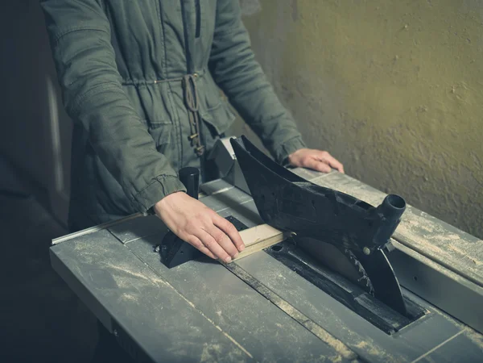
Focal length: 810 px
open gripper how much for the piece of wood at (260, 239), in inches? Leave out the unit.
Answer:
2.0
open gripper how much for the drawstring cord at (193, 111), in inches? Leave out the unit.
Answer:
1.2
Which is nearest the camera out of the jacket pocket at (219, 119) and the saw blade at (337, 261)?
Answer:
saw blade
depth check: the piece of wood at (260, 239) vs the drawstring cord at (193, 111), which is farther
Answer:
drawstring cord
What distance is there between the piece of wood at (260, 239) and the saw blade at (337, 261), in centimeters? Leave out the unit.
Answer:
17.4
